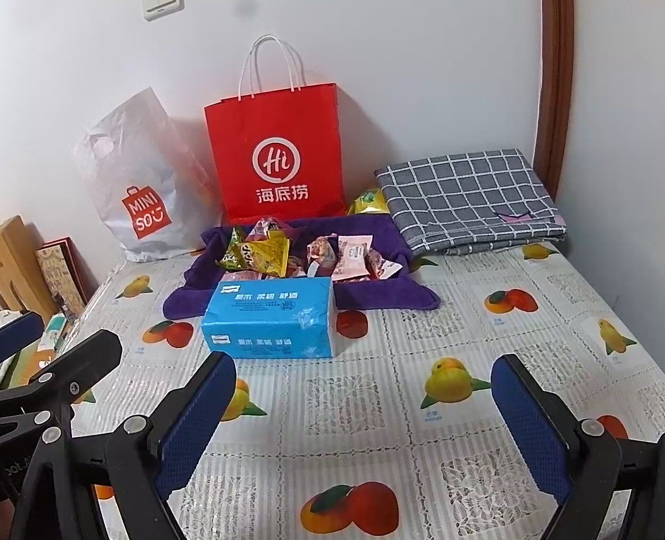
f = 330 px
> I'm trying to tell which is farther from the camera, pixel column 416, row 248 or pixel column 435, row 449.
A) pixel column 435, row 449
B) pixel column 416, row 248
B) pixel column 416, row 248
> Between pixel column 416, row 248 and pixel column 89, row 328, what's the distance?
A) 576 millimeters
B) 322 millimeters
A) 576 millimeters
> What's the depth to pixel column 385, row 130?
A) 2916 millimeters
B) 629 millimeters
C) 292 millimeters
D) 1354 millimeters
B) 629 millimeters
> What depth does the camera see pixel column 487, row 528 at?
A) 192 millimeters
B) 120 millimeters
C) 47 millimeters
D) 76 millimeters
A) 192 millimeters
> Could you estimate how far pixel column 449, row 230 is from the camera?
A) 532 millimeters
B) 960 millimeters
A) 532 millimeters
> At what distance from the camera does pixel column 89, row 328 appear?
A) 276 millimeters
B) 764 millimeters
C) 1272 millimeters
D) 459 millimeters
D) 459 millimeters
